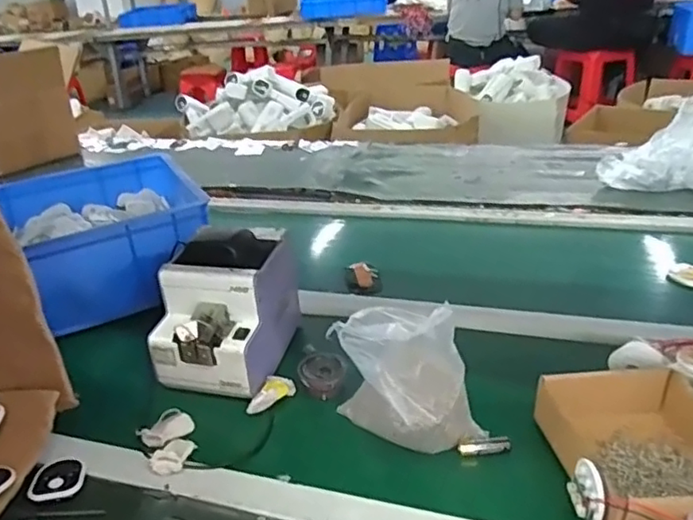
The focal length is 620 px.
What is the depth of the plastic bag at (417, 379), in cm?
58.3
